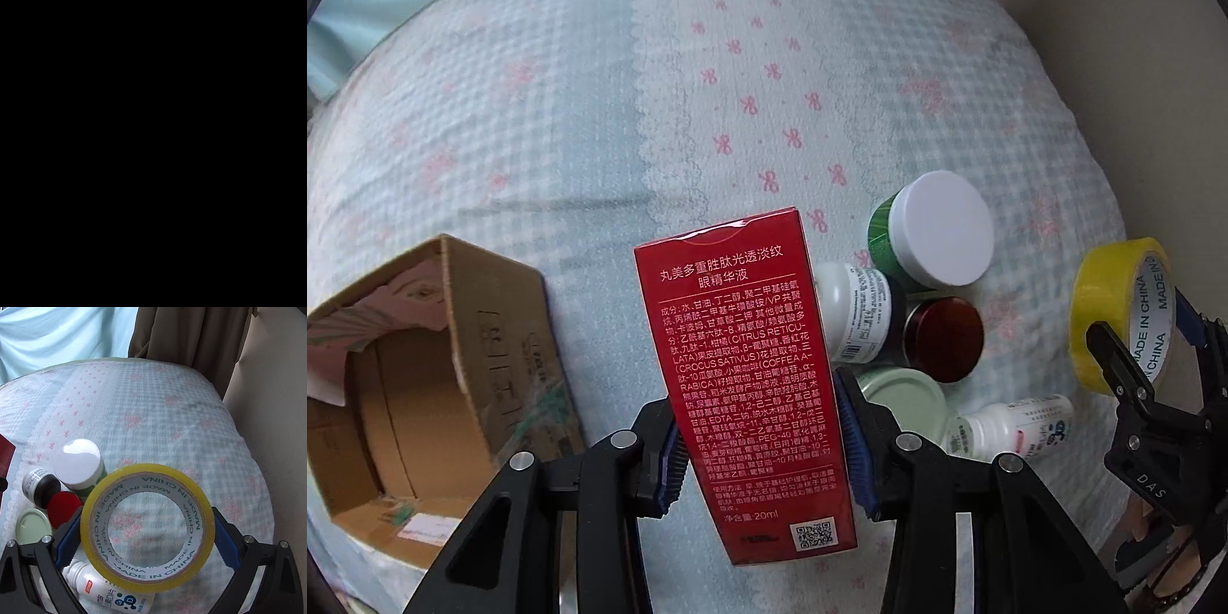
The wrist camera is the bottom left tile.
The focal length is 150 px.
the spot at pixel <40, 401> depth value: 30.7 cm
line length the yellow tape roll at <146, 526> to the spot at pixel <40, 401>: 44.1 cm
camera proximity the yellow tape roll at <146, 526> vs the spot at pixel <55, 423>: the yellow tape roll at <146, 526>
